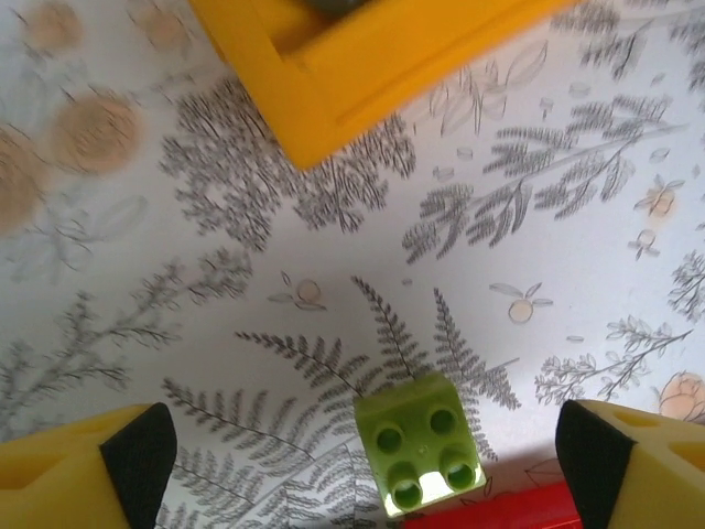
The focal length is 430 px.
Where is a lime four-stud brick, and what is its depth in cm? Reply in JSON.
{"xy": [419, 457], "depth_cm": 12.4}
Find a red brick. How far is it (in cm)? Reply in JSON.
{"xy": [497, 513], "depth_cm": 13.5}
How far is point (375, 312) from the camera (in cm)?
14.6
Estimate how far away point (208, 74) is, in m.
0.147
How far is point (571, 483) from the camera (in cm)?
8.8
